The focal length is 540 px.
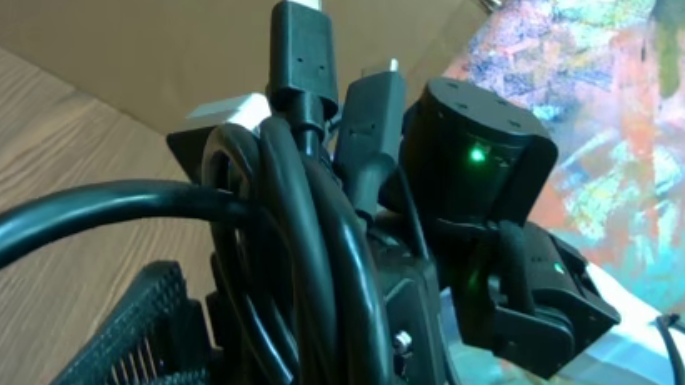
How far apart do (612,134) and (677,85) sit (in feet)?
0.399

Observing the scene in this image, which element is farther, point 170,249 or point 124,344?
point 170,249

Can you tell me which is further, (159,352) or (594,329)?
(594,329)

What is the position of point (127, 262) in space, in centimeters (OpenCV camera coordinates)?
(-23.9, 7.8, 60.8)

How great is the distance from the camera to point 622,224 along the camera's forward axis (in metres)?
1.001

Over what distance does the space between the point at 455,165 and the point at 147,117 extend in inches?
26.90

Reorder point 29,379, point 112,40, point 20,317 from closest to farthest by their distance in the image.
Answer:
point 29,379 → point 20,317 → point 112,40

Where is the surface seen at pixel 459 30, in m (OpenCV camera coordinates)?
(0.167, -0.231, 0.776)

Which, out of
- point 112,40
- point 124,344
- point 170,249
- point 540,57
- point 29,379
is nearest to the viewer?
point 124,344

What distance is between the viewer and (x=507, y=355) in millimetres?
282

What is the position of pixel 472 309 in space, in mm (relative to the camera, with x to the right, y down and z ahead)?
(70, 62, 286)

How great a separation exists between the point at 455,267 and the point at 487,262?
0.017 m

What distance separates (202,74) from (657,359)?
678 millimetres

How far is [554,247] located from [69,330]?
1.417 feet

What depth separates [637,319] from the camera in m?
0.314

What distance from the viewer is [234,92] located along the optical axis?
32.05 inches

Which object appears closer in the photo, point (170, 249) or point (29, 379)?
point (29, 379)

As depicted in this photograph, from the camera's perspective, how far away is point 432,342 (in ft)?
0.575

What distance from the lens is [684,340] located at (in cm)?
33.4

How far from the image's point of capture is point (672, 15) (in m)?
0.797

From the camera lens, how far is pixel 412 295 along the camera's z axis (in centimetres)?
17.1

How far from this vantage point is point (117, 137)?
773 millimetres

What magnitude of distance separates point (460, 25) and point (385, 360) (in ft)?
2.501
